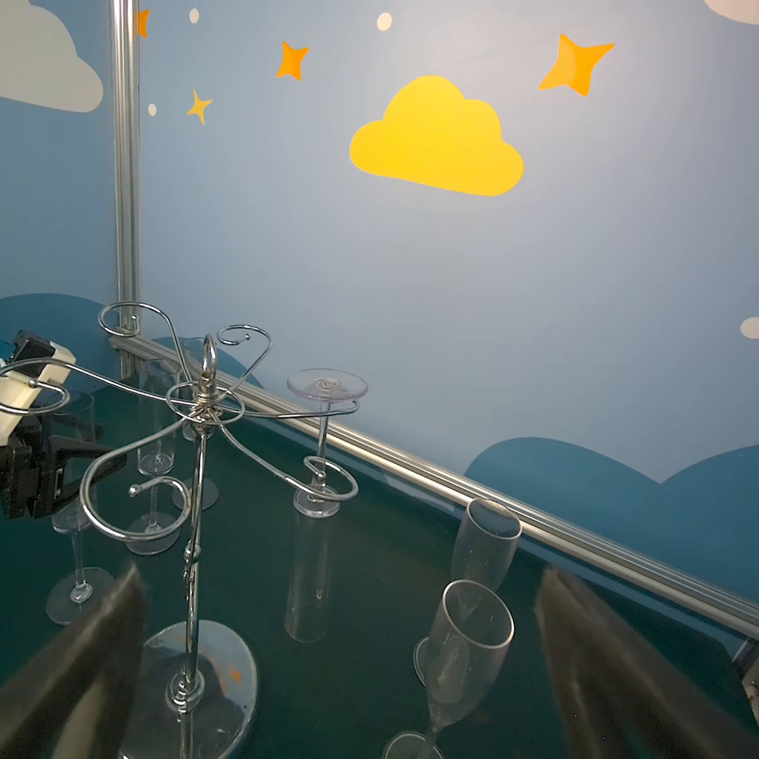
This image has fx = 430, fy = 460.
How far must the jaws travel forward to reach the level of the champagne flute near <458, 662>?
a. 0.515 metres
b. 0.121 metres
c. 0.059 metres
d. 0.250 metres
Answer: b
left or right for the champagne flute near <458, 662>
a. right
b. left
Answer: a
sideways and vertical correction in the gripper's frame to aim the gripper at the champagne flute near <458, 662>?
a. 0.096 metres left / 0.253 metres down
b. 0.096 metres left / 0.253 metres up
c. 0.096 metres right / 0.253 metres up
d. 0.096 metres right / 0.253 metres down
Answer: d
